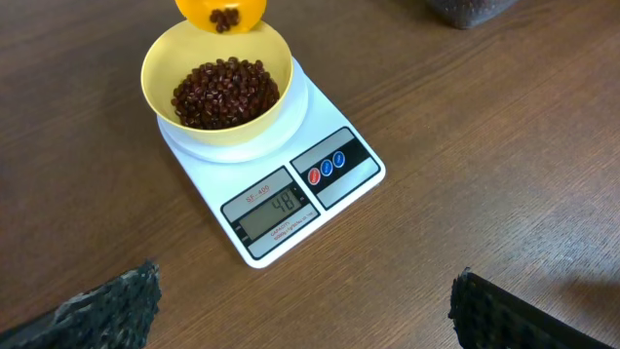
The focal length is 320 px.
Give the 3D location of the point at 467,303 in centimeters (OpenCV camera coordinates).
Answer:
(4.6, 3.7, 9.1)

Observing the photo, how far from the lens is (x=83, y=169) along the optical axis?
30.2cm

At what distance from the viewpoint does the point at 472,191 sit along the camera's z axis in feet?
1.024

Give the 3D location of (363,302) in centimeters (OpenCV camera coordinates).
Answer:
(4.5, 10.8, 26.6)

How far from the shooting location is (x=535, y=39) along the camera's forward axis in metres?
0.402

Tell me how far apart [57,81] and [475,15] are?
0.483 metres

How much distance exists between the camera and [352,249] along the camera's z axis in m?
0.283

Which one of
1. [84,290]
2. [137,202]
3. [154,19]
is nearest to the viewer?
[84,290]

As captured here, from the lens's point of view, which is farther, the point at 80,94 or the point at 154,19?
the point at 154,19

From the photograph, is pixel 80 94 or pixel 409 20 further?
pixel 409 20

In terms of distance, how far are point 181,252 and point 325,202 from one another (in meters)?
0.133

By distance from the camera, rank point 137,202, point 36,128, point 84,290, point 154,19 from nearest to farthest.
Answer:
point 84,290, point 137,202, point 36,128, point 154,19

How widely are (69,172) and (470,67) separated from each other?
44.7 centimetres

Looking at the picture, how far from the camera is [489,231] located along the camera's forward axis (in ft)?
0.972

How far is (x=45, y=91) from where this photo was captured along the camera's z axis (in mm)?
337

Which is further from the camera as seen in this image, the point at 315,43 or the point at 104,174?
the point at 315,43

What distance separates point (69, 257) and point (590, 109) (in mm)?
556

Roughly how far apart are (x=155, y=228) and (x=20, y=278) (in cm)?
11.0

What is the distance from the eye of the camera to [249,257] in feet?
0.854

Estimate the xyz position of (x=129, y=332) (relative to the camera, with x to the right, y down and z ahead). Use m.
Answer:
(-0.047, 0.041, 0.082)

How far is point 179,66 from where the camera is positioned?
11.12 inches

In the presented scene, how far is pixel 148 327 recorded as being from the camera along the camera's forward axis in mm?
91

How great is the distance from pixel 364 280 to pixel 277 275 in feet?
0.246
